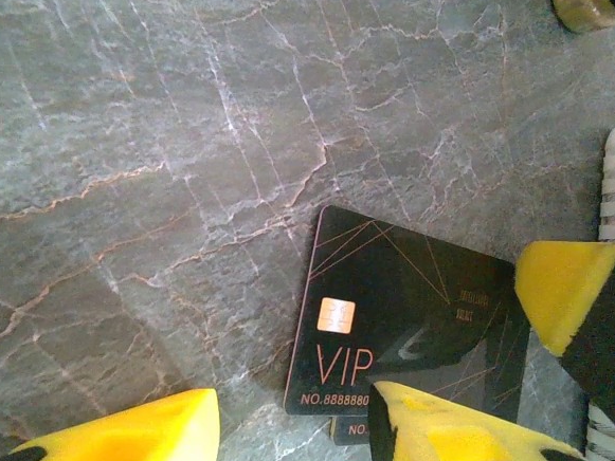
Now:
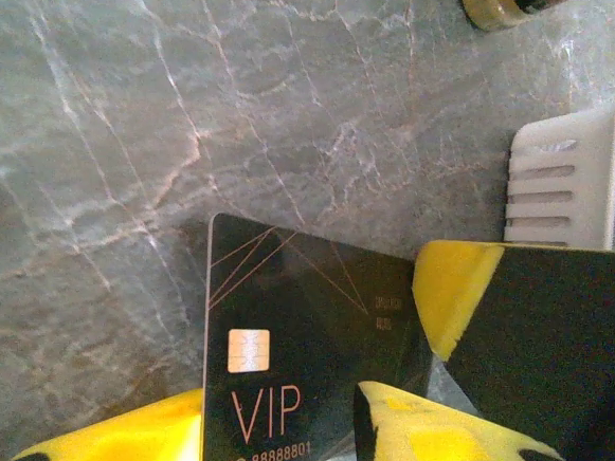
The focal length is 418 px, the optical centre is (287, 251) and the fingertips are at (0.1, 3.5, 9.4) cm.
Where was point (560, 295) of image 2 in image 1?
out of view
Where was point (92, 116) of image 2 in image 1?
[248, 132]
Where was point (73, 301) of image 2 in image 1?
[232, 282]
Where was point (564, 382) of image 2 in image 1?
out of view
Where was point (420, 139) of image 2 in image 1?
[513, 141]
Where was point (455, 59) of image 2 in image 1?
[548, 63]
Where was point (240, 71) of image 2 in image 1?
[358, 88]
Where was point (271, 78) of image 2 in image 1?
[382, 93]
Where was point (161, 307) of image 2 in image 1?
[295, 290]
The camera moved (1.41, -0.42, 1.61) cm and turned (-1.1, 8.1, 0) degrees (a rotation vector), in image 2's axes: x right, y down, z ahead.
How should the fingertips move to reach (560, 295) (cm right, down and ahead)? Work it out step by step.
In image 1: out of view, so can't triangulate
Depth by eye: about 9.2 cm
Right of the camera = (x - centre x) * depth / focal length = (560 - 287) * 9.2 / 418 = 6.0 cm
Down from the camera = (y - centre y) * depth / focal length = (295 - 251) * 9.2 / 418 = 1.0 cm
Offset = (right, down, depth) - fingertips = (6.0, 1.0, 9.2) - (0.1, 3.5, 9.4) = (5.9, -2.5, -0.2) cm
Between the fingers? no
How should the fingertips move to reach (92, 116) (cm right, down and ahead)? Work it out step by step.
In image 1: (248, 132)
Lens distortion: small
Corrected for the turn = (248, 132) rotated by (1.1, -8.1, 0) degrees = (187, 120)
Disparity in x = 187 - 92 = 95 px
Pixels from centre = 187 - 287 = -100 px
Depth = (focal length * move right - pixels from centre * move ahead) / disparity = (418 * 1.41 - (-100) * 1.61) / 95 = (589.38 - (-161)) / 95 = 750.38 / 95 = 7.9 cm
Right of the camera = (x - centre x) * depth / focal length = (92 - 287) * 7.9 / 418 = -3.7 cm
Down from the camera = (y - centre y) * depth / focal length = (116 - 251) * 7.9 / 418 = -2.6 cm
Offset = (right, down, depth) - fingertips = (-3.7, -2.6, 7.9) - (0.1, 3.5, 9.4) = (-3.8, -6.1, -1.5) cm
Between the fingers? no
